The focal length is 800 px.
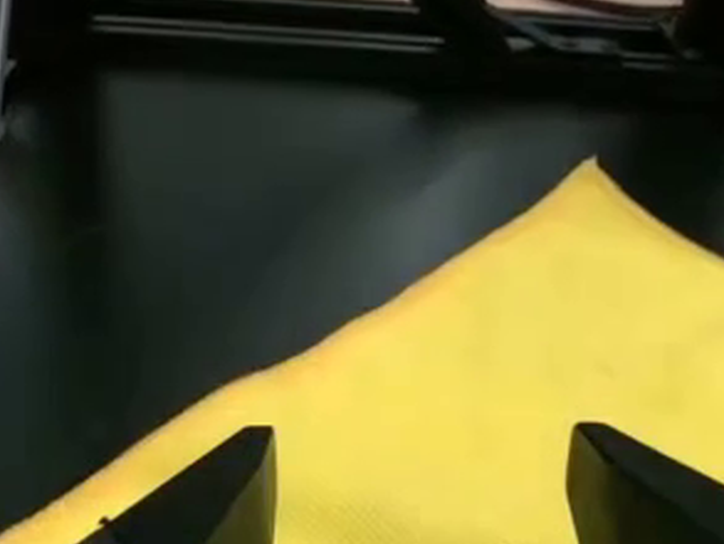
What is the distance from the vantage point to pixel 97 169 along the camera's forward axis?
33.6 cm

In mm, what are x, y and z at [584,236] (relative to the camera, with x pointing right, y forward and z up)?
(87, 318, 14)

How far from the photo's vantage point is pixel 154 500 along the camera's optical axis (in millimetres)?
79

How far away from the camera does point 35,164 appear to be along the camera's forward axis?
33.7 centimetres

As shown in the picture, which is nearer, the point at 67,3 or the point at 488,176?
the point at 488,176

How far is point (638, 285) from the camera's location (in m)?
0.296

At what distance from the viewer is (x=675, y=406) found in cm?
24.8

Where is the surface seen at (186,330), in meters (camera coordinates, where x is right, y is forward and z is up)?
(-0.058, 0.262, -0.019)

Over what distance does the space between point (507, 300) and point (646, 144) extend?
5.70 inches

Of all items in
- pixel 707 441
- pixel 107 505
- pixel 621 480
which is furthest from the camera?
pixel 707 441

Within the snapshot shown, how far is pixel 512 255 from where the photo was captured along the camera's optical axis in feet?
0.998

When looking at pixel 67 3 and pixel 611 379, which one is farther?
pixel 67 3

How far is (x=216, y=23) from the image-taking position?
1.454 feet

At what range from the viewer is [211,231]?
1.003 feet

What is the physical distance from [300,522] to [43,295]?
0.127 m

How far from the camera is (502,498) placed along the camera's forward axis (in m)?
0.216

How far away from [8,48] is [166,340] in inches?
8.28

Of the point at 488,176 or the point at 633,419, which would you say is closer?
the point at 633,419

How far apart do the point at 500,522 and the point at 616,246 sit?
0.467 feet

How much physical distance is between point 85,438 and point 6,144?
0.582ft

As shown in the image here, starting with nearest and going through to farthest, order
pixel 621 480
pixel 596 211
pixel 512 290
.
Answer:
pixel 621 480
pixel 512 290
pixel 596 211

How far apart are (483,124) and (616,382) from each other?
170mm

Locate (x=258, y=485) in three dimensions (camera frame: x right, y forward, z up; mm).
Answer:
(-12, 88, -24)
